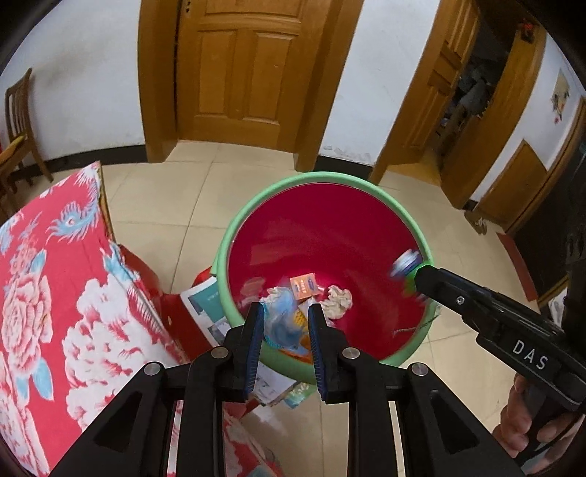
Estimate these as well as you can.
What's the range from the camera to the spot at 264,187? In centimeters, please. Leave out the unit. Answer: 111.2
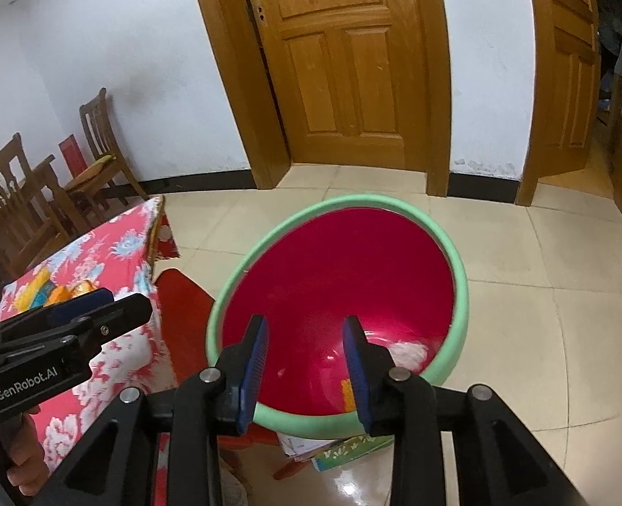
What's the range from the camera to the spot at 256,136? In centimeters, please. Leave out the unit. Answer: 126.2
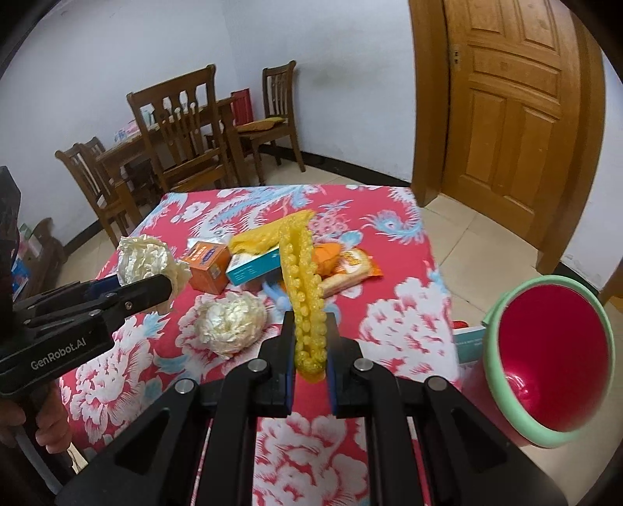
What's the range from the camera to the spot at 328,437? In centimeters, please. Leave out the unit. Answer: 14.7
